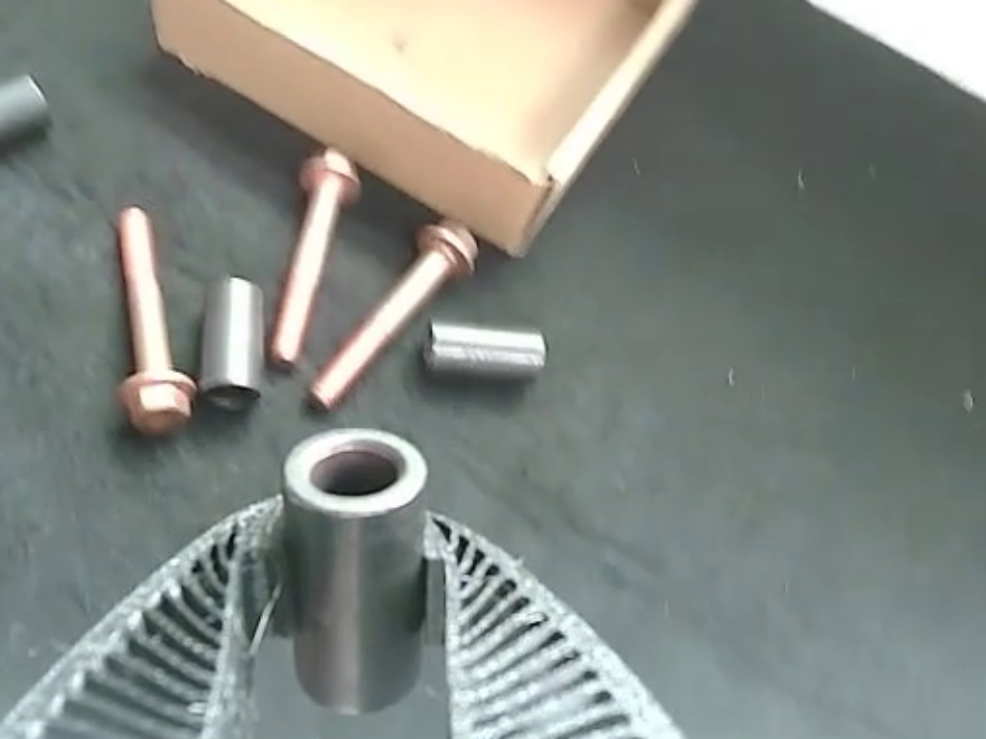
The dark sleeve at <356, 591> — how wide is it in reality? 2.0 centimetres
